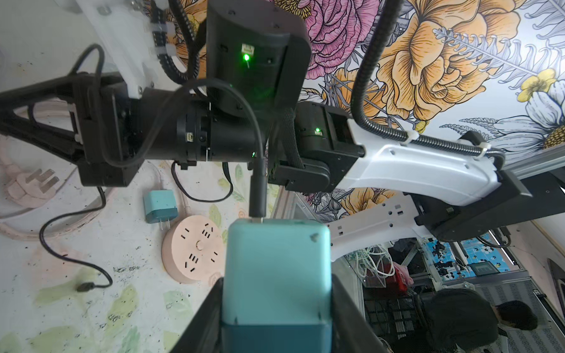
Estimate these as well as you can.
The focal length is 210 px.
Taking the spot at (375, 153) as the reference, the spot at (452, 7) is farther away by 23.3 centimetres.
The z-distance from the camera to the spot at (288, 114) is 16.5 centimetres.
As far as I can tell, the spot at (278, 295) is 7.6 centimetres from the camera.
The distance from the camera to the spot at (154, 90) is 16.4 centimetres.
Seen from the camera, the spot at (115, 139) lies at a depth of 13.7 centimetres.
As the crow flies, the spot at (375, 153) to the spot at (115, 139) is 21.3 centimetres.
The distance separating the spot at (154, 90) and the spot at (278, 295) is roughly 16.9 centimetres.
The range from the camera to the spot at (334, 133) is 20.6 centimetres.
